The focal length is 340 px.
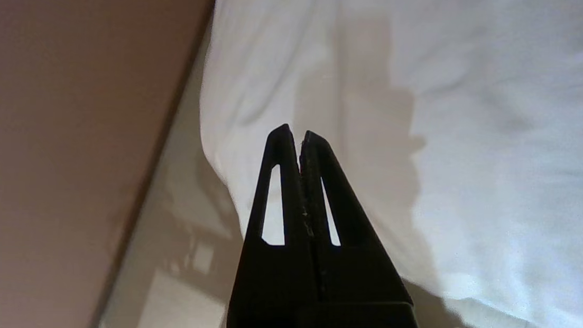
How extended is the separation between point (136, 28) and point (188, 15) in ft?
0.696

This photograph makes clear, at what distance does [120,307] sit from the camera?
4.289 feet

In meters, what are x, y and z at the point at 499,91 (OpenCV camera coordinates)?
(0.194, -0.068, 0.325)

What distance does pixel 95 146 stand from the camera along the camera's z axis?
3.348 feet

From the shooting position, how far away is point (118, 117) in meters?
1.055

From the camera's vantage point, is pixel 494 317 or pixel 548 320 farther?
pixel 494 317

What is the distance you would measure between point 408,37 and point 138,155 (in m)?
1.035

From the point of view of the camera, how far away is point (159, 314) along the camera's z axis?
1174 millimetres

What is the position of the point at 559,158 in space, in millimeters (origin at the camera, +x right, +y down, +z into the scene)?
(229, -5, 301)

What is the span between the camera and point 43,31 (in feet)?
2.667

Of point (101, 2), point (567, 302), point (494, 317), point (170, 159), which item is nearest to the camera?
point (567, 302)

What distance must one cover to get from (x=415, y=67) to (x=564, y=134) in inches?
5.61

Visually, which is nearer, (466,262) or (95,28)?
(466,262)

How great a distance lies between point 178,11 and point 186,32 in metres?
0.073

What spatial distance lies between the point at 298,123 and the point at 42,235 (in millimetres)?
947

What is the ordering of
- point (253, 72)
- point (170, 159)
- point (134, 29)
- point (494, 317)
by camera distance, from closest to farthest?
point (494, 317) → point (253, 72) → point (134, 29) → point (170, 159)

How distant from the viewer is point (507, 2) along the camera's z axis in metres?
0.341

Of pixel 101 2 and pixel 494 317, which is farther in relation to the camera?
pixel 101 2

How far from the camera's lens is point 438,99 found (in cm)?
34.5

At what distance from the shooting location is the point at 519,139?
1.028 feet

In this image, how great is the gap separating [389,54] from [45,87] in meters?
0.896

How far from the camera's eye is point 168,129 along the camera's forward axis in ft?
4.040

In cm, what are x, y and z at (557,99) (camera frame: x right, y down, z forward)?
(23.2, -5.7, 30.6)
